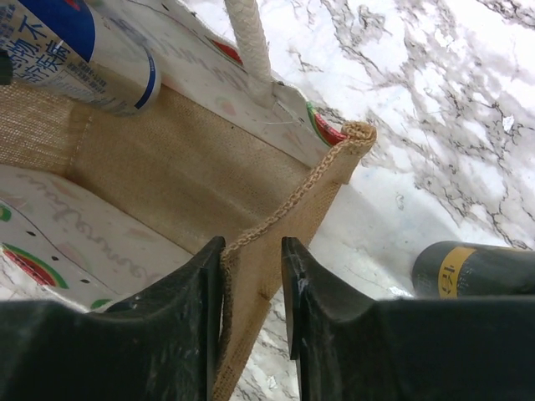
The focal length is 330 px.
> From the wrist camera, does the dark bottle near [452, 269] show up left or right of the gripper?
Right.
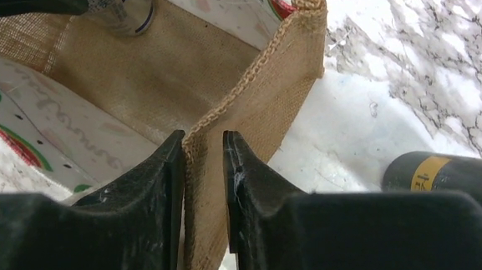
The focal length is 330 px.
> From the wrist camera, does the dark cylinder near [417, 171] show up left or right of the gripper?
Right.
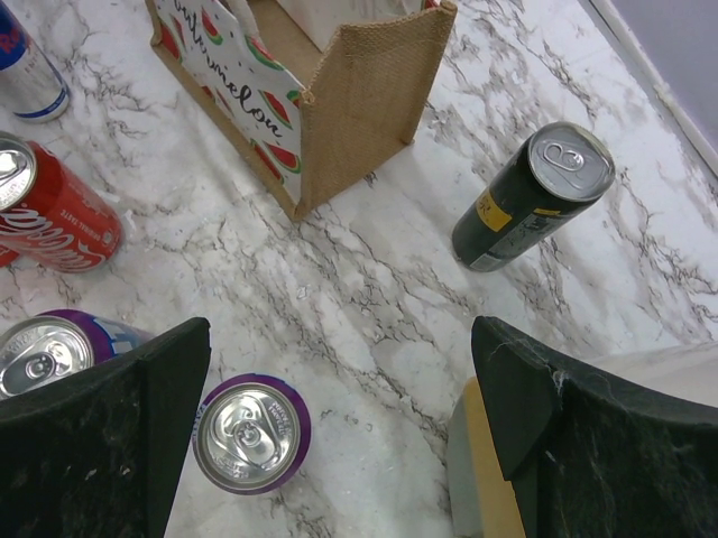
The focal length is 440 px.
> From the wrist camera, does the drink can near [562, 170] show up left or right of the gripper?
Right.
